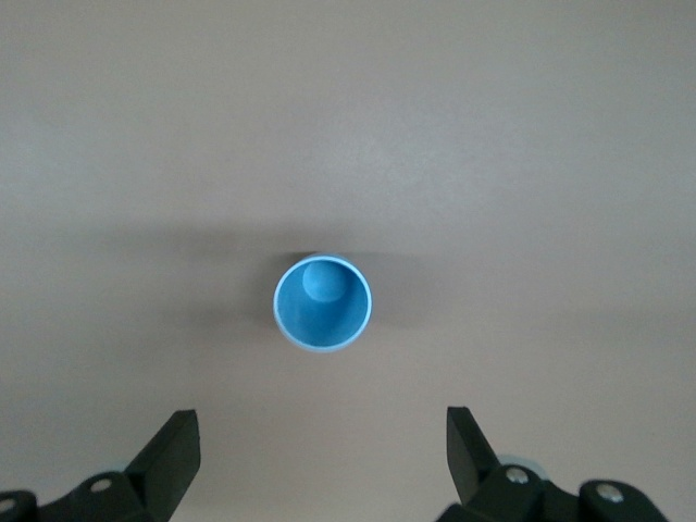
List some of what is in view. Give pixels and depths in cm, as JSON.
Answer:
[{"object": "cup", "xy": [323, 306], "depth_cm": 42.1}]

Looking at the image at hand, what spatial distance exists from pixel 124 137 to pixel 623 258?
512 mm

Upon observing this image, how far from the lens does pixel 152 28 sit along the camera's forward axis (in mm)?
387

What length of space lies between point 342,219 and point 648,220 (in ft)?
1.021

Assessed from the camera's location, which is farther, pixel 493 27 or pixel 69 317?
pixel 69 317

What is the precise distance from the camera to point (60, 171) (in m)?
0.405

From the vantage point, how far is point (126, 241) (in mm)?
417

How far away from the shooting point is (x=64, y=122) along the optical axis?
0.398 meters

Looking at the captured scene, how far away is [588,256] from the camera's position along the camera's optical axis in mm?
428

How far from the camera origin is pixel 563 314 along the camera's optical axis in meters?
0.437

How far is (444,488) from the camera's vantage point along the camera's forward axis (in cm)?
46.5

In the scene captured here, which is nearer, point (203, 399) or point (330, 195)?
point (330, 195)

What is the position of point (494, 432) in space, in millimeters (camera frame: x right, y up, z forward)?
(156, -185, 456)

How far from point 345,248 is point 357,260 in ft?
0.056

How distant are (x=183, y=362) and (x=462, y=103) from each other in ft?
1.257

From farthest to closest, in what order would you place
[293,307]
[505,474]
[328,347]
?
[293,307]
[328,347]
[505,474]

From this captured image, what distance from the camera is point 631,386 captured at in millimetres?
451

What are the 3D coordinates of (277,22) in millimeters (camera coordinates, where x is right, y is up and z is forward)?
(-68, 224, 388)
